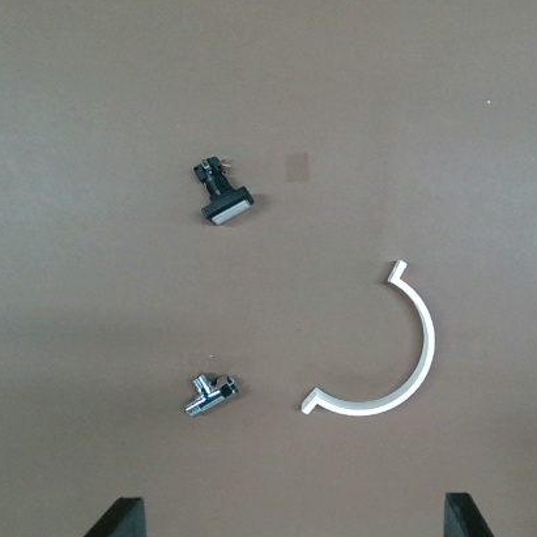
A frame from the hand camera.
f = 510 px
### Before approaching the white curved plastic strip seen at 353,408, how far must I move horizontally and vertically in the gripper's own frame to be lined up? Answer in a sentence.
You'd move 1.4 in right and 2.9 in down.

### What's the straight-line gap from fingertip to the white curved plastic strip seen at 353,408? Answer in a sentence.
I estimate 15.5 in.

